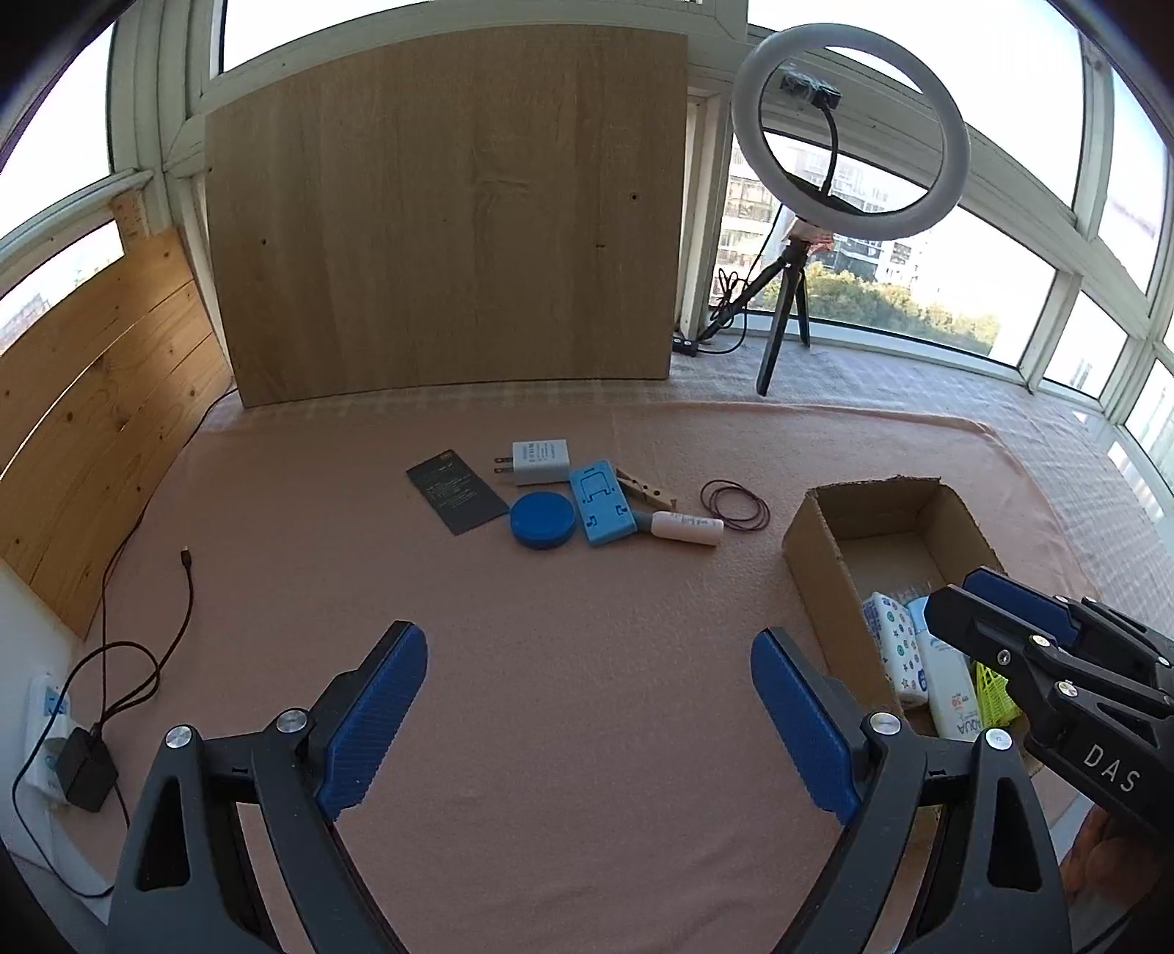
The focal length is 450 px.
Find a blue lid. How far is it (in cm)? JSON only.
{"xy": [544, 514], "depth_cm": 34.5}
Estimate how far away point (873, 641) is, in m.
0.21
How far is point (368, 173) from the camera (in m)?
0.33
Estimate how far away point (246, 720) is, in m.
0.22
